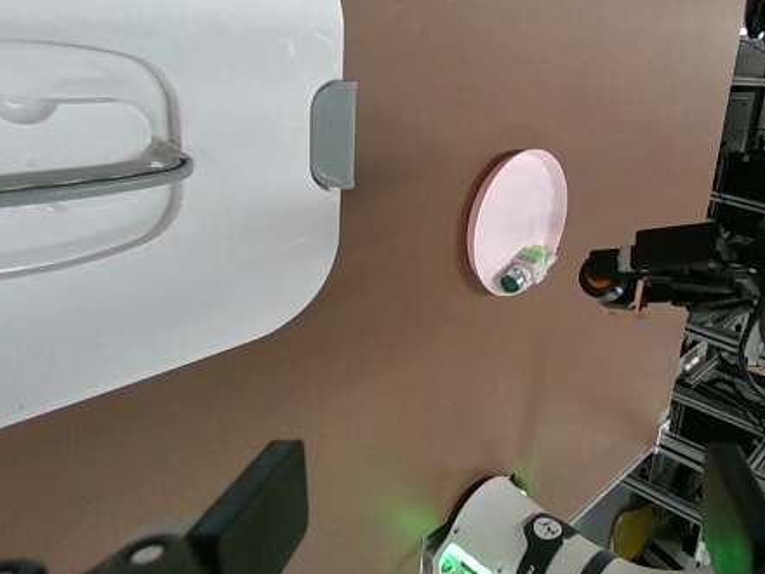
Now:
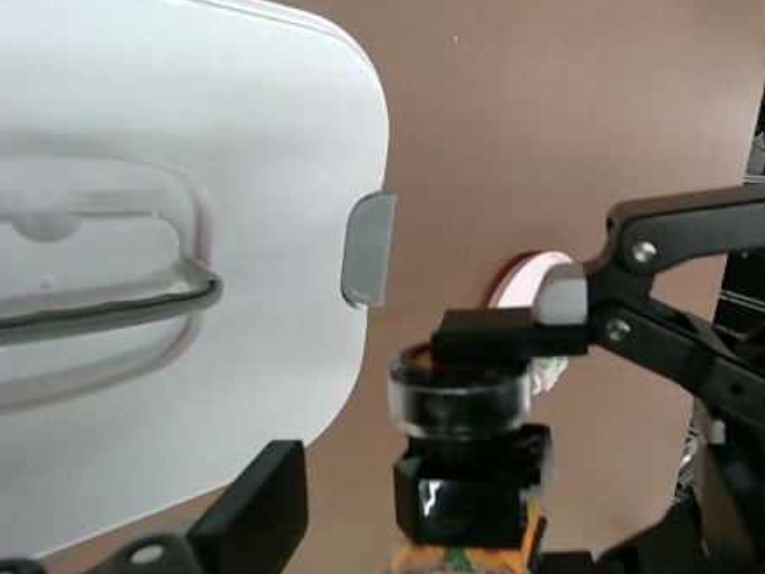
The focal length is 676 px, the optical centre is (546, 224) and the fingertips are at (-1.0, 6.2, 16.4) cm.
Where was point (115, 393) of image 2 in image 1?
[107, 264]
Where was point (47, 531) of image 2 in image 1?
[53, 386]
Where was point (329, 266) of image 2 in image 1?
[297, 150]
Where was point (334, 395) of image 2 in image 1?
[314, 272]
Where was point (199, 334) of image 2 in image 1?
[179, 213]
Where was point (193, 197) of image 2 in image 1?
[160, 84]
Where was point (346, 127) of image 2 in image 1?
[300, 16]
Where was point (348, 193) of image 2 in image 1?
[309, 80]
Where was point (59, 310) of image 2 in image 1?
[46, 184]
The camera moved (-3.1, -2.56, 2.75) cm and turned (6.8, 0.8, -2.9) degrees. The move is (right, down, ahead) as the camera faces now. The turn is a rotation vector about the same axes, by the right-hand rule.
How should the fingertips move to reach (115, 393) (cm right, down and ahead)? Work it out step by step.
Match in image 1: (107, 264)
Lens distortion: small
With the camera's turn undone = (107, 264) rotated by (-6.8, -0.8, 2.9) degrees = (84, 323)
Shift in y = 323 - 393 = -70 px
Pixels from centre = 323 - 224 = 99 px
Depth = (focal length * move down - pixels from centre * move ahead) / shift = (676 * (-2.56) - 99 * 2.75) / (-70) = (-1730.56 - 272.25) / (-70) = -2002.81 / (-70) = 28.6 cm
Right of the camera ~ -18.4 cm
Down from the camera ~ 7.2 cm
From the fingertips = (right, down, depth) - fingertips = (-18.4, 7.2, 28.6) - (-1.0, 6.2, 16.4) = (-17.4, 1.0, 12.2) cm
Would closing now pinch that exact spot? no
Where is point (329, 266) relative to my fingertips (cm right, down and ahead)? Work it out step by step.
Match in image 1: (297, 150)
Lens distortion: small
With the camera's turn undone = (297, 150) rotated by (-6.8, -0.8, 2.9) degrees = (290, 218)
Shift in y = 218 - 266 = -48 px
Pixels from centre = 218 - 224 = -6 px
Depth = (focal length * move down - pixels from centre * move ahead) / shift = (676 * (-2.56) - (-6) * 2.75) / (-48) = (-1730.56 - (-16.5)) / (-48) = -1714.06 / (-48) = 35.7 cm
Right of the camera = (x - centre x) * depth / focal length = (329 - 546) * 35.7 / 676 = -11.5 cm
Down from the camera = (y - centre y) * depth / focal length = (266 - 224) * 35.7 / 676 = 2.2 cm
From the fingertips = (right, down, depth) - fingertips = (-11.5, 2.2, 35.7) - (-1.0, 6.2, 16.4) = (-10.5, -4.0, 19.3) cm
Would closing now pinch that exact spot? no
